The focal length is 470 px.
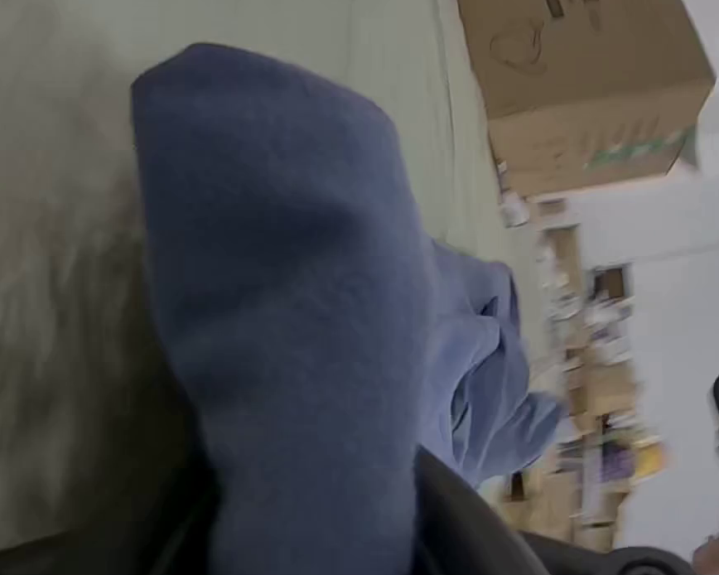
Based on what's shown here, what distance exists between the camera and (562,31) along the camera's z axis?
80.7 centimetres

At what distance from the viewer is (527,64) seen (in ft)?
2.730

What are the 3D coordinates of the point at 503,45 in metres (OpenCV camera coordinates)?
(0.310, -0.479, 0.854)

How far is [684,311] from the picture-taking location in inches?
108.98

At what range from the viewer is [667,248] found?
280.5 centimetres

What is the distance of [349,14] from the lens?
209mm

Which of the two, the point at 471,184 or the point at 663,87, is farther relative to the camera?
the point at 663,87

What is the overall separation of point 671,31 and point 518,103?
36.9 centimetres

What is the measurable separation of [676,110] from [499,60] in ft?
1.296

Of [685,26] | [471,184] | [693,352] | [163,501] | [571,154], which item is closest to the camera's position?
[163,501]

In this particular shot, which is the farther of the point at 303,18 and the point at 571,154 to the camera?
the point at 571,154

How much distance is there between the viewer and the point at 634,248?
9.459 feet

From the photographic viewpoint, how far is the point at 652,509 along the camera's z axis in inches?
97.37

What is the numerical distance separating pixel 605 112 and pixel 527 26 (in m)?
0.239

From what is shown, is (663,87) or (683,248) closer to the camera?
(663,87)

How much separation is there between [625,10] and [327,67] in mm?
930

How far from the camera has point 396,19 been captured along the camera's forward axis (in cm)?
29.8

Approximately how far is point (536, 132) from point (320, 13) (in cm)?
84.5

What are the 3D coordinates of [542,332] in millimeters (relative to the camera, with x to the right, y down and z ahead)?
(377, 101, 939)

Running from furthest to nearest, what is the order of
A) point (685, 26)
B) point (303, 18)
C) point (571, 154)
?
point (571, 154) > point (685, 26) > point (303, 18)

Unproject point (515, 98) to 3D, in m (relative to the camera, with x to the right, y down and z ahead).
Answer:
(0.313, -0.353, 0.836)

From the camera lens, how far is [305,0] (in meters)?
0.164

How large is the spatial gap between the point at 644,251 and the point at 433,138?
3.133 metres
